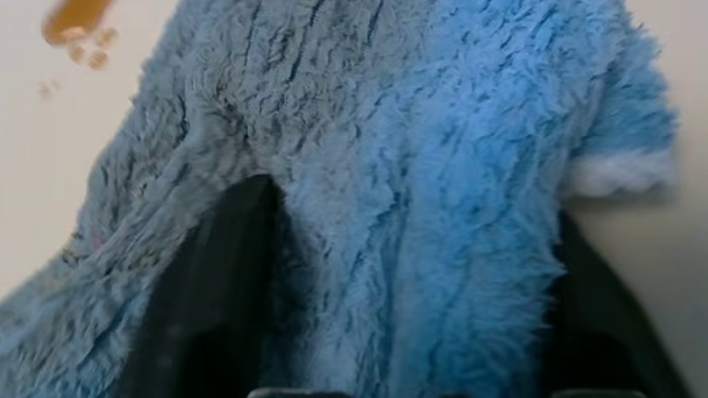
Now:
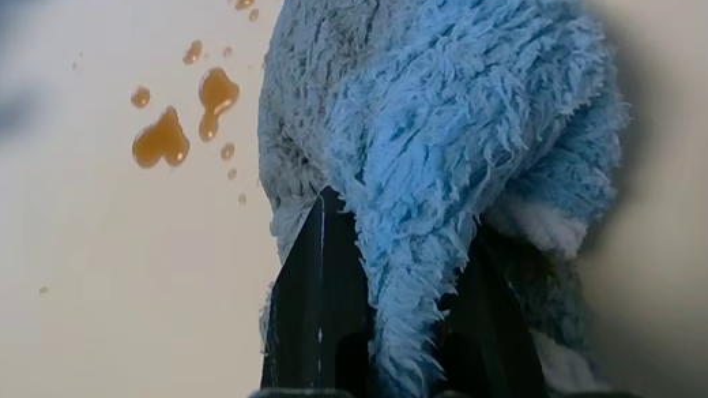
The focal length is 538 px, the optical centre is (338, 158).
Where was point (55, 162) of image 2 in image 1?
out of view
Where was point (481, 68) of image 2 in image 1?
moved
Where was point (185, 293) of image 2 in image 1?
out of view
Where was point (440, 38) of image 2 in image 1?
moved
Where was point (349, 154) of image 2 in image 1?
moved
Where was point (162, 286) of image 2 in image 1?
out of view
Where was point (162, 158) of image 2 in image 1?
out of view
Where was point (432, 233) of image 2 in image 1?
moved
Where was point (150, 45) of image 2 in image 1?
out of view
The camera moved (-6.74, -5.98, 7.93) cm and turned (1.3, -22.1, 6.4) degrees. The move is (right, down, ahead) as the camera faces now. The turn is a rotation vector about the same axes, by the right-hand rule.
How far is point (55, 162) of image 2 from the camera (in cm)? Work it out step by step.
In image 1: out of view, so can't triangulate
Depth by eye ≈ 23.9 cm
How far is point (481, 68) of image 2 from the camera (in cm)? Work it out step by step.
In image 1: it moved, so can't triangulate
Depth by eye ≈ 8.5 cm
